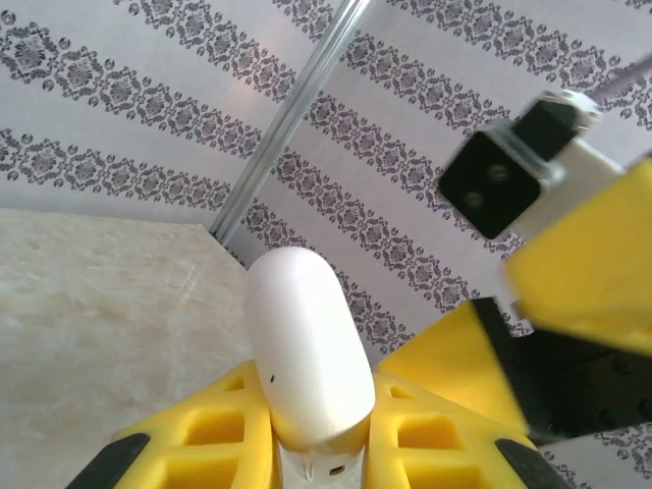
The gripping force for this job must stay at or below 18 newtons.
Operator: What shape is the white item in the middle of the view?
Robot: It is an elongated, rounded shape, a bit like a capsule.
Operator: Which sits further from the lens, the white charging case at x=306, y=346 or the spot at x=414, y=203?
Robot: The spot at x=414, y=203.
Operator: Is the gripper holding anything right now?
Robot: Yes, its yellow fingers are holding a smooth white rounded object.
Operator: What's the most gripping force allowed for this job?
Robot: The gripping force can be at most 18 newtons.
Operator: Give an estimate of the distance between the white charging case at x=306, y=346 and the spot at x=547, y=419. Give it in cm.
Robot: 13.6cm.
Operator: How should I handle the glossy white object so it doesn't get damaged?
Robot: Grip it gently but securely, since its smooth surface could slip or get scratched.
